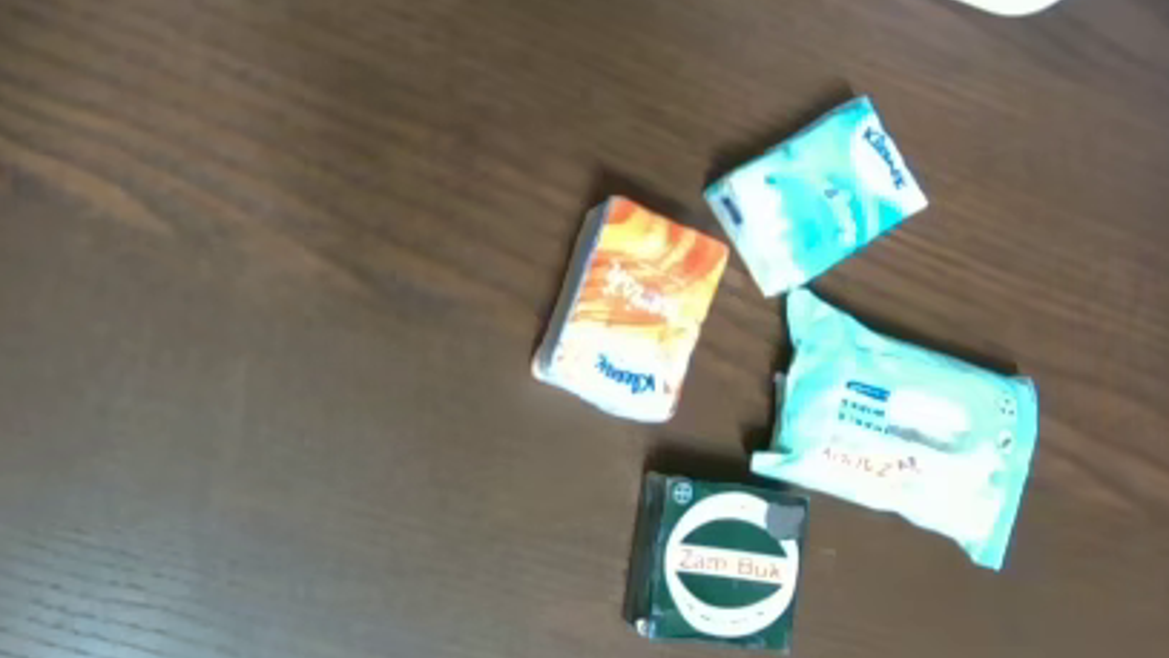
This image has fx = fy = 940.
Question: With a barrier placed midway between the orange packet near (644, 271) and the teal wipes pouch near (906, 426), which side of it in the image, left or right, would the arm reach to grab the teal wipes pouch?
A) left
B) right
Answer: B

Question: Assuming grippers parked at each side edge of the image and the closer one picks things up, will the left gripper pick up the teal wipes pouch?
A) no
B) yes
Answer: A

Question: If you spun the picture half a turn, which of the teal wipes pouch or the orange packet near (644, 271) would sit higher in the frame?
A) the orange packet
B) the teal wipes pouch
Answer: B

